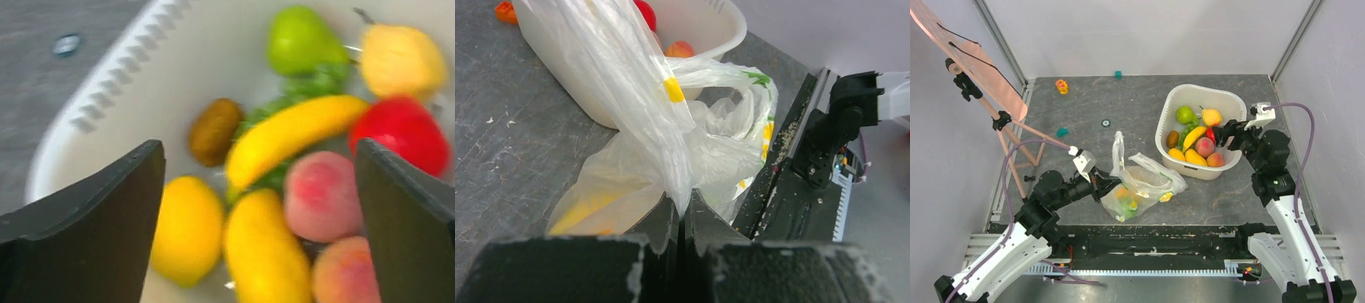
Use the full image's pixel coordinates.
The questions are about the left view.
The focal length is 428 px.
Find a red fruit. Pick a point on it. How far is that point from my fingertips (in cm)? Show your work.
Where the fingertips would meet: pixel (260, 147), depth ≈ 14.9 cm
Red fruit: pixel (400, 134), depth ≈ 31.6 cm
Ahead = object depth − fingertip depth = 31.6 − 14.9 = 16.7 cm
Right of the fingertips ≈ 10.3 cm
Down from the fingertips ≈ 1.0 cm
Distance = √(ahead² + right² + down²) = √(16.7² + 10.3² + 1.0²) = 19.6 cm
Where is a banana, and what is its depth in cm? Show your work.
Pixel: (296, 136)
Edge pixels: (227, 171), (354, 96)
Apparent size = √((354 − 227)² + (171 − 96)²) = 147 px
Physical size ≈ 13.1 cm
Depth = focal length × physical size ÷ apparent size = 428 × 13.1 ÷ 147 = 38.1 cm
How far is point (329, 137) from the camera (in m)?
0.372
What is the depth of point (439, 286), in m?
0.078
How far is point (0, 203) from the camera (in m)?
0.469
